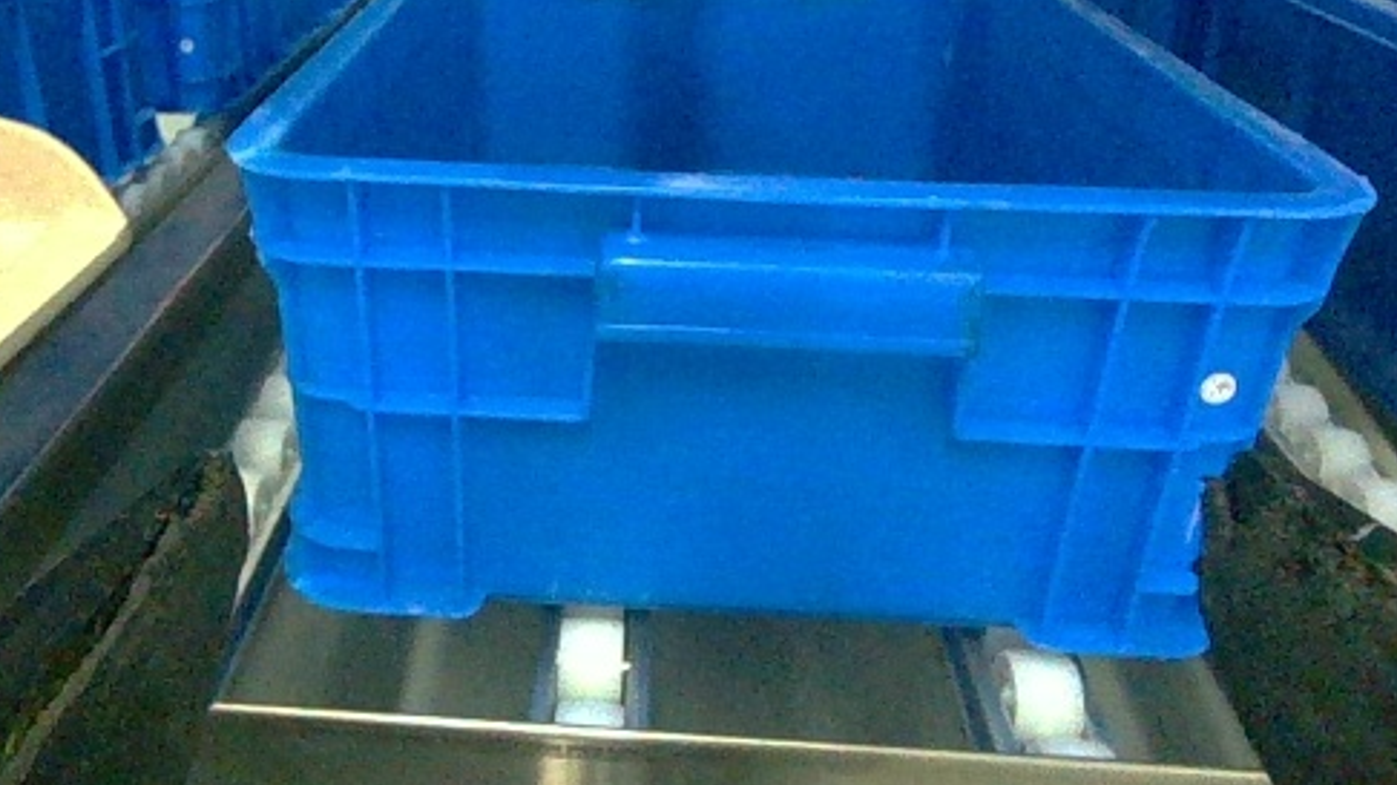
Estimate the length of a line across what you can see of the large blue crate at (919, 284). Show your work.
Real size ≈ 29.9 cm
Opposite edges: (260, 248), (1313, 307)
Size in the image = √((1313 − 260)² + (307 − 248)²) = 1055 px
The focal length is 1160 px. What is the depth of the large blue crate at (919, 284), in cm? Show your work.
Distance from the camera = focal length × real size ÷ size in the image = 1160 × 29.9 ÷ 1055 = 32.9 cm
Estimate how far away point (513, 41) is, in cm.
73.6
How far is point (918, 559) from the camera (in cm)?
37.1
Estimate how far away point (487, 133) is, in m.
0.75
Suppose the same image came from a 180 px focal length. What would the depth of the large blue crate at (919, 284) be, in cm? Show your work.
Distance from the camera = focal length × real size ÷ size in the image = 180 × 29.9 ÷ 1055 = 5.1 cm
